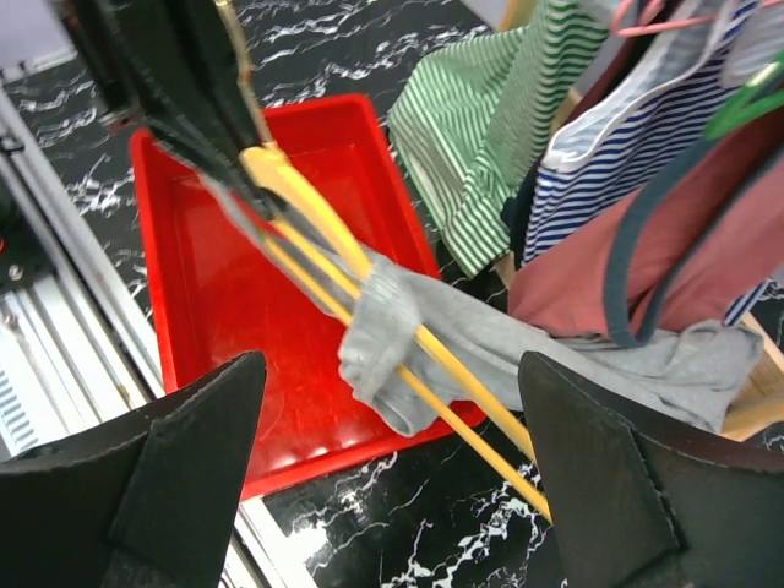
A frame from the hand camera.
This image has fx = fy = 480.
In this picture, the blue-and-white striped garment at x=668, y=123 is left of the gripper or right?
Right.
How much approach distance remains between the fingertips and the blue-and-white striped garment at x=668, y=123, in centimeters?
~24.7 cm.
